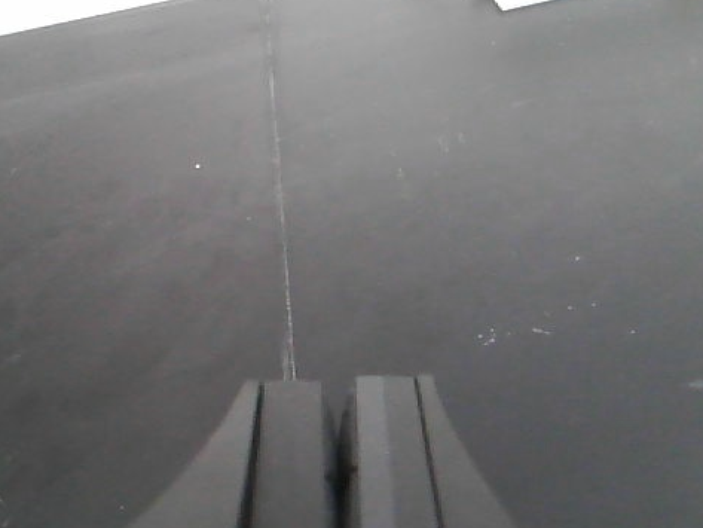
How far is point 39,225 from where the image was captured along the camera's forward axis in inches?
16.96

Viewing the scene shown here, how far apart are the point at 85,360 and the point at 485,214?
203mm

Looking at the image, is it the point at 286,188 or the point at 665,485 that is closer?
the point at 665,485

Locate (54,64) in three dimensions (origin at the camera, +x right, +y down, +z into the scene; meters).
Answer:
(-0.260, -0.175, 0.633)

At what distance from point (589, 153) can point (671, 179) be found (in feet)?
0.15

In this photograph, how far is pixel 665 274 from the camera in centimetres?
31.2

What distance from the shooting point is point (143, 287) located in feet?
1.20

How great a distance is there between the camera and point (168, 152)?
47.5 centimetres

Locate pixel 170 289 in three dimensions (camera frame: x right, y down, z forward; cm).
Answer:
(-9.0, 1.3, 36.2)

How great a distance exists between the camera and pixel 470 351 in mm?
297

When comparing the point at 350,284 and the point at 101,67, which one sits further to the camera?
the point at 101,67

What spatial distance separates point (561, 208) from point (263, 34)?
34.5cm

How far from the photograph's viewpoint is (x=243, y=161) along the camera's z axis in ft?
1.47

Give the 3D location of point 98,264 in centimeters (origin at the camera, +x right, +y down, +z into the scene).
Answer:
(-13.5, 0.0, 38.9)

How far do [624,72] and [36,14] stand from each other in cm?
56.4

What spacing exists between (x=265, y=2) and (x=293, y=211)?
348 mm

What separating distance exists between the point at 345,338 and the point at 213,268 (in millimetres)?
92

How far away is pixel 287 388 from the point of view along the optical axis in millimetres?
109

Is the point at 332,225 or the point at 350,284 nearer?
the point at 350,284

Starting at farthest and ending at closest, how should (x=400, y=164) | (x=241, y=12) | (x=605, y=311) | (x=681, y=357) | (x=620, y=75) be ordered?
1. (x=241, y=12)
2. (x=620, y=75)
3. (x=400, y=164)
4. (x=605, y=311)
5. (x=681, y=357)

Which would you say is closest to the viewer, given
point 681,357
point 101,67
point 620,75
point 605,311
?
point 681,357

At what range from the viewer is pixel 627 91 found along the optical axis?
0.43 m

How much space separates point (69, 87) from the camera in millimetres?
588
